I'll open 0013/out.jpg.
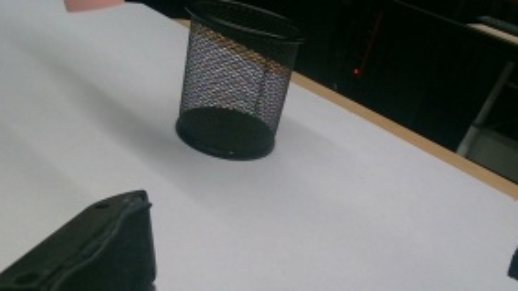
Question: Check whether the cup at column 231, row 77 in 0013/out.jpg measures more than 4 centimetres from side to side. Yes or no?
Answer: Yes.

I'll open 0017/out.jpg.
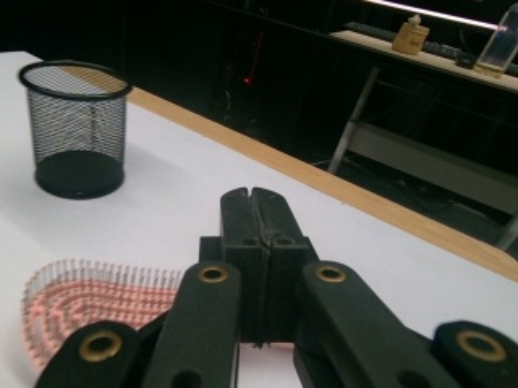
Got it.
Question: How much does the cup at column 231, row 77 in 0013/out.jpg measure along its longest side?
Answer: It's 12.6 centimetres long.

